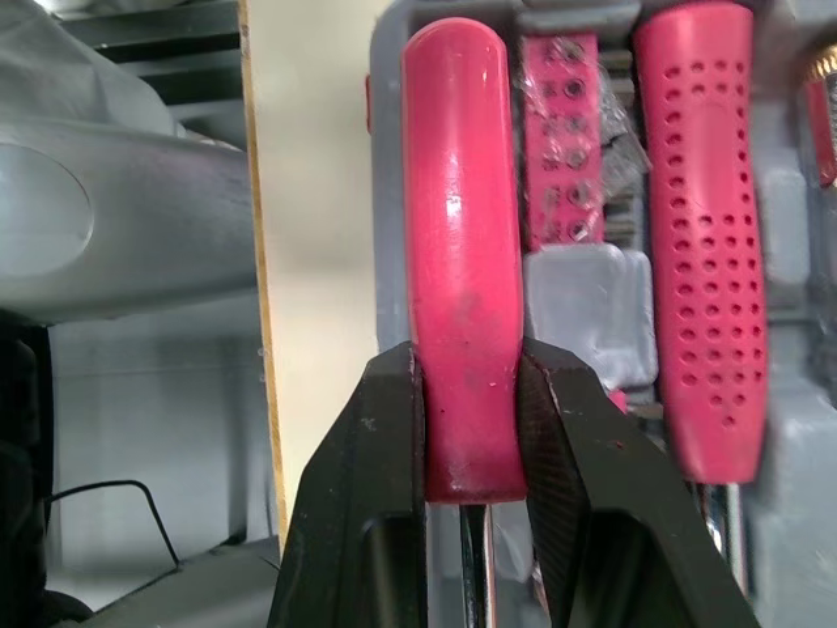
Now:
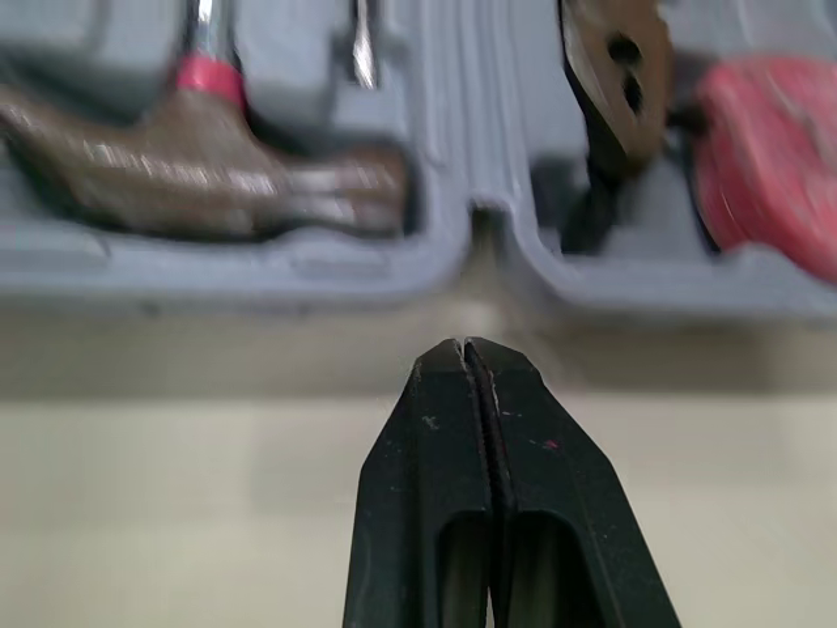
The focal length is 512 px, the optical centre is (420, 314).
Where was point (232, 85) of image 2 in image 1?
out of view
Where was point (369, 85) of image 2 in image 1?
out of view
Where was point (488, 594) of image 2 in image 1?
on the gripper
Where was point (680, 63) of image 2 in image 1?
out of view
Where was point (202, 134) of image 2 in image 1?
out of view
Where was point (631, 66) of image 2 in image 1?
out of view
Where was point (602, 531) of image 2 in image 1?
on the gripper
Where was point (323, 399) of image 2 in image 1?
out of view
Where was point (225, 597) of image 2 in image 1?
out of view
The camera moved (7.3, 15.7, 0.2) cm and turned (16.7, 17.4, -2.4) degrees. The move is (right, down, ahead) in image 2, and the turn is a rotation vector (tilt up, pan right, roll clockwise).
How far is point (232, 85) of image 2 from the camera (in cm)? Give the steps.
In image 1: out of view, so can't triangulate
Depth by eye ≈ 9.1 cm
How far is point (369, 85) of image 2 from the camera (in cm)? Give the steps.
In image 1: out of view, so can't triangulate
Depth by eye ≈ 9.8 cm
